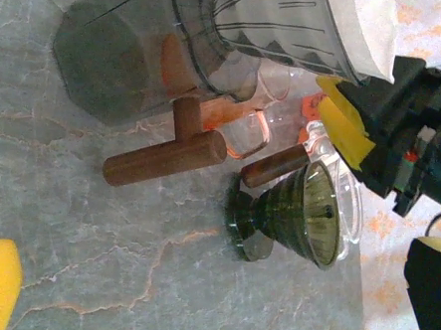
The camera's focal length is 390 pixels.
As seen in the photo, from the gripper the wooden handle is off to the right.
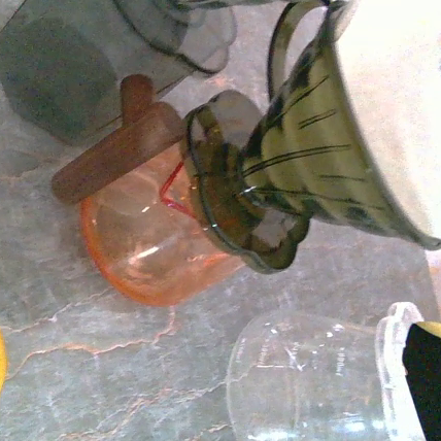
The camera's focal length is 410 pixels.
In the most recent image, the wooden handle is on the left.
